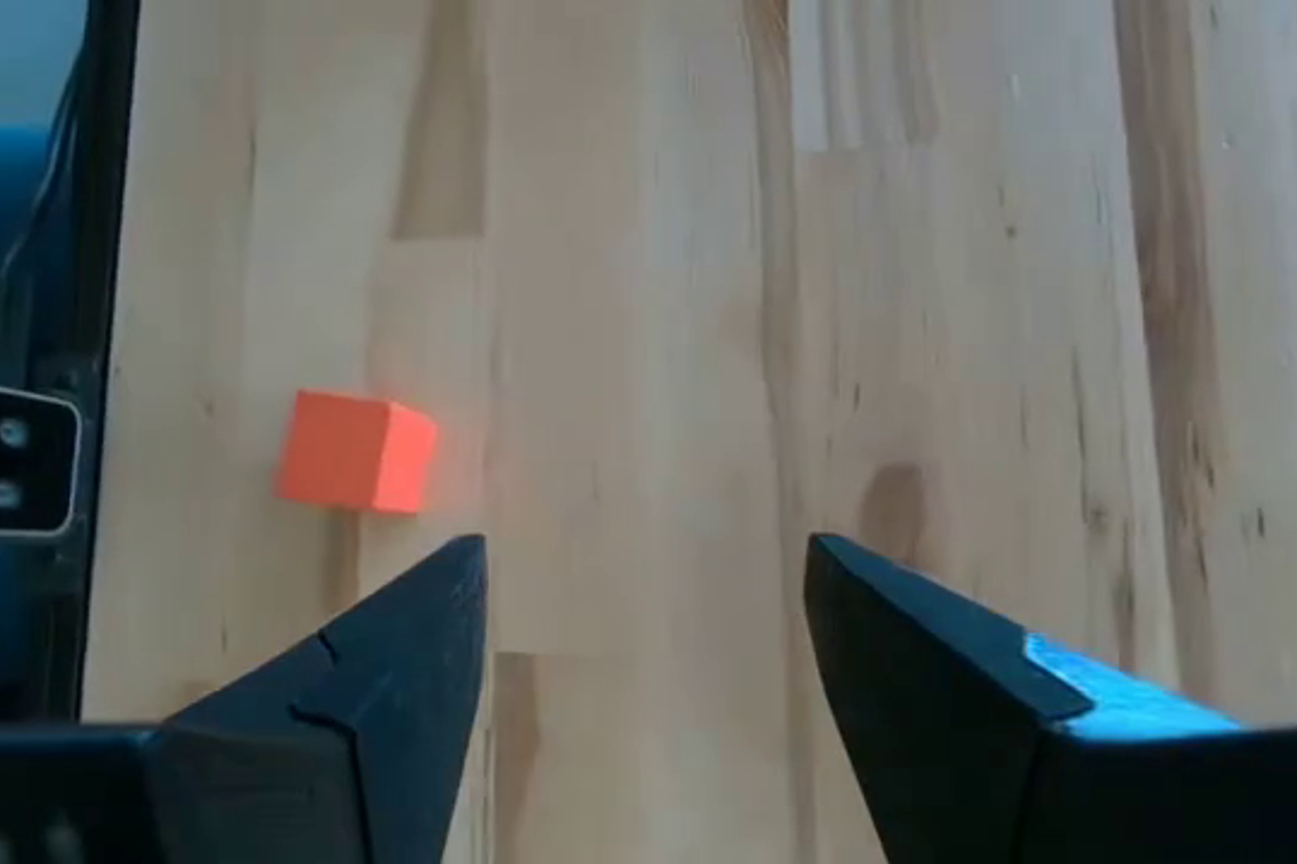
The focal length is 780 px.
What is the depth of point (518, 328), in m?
0.23
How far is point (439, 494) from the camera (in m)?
0.23
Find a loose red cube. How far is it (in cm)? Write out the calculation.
Position in the image: (354, 453)
Endpoints: (284, 443), (434, 463)
Size in pixels = √((434 − 284)² + (463 − 443)²) = 151 px
Actual size ≈ 4.3 cm
Distance = focal length × actual size ÷ size in pixels = 780 × 4.3 ÷ 151 = 22.2 cm
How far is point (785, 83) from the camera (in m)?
0.23
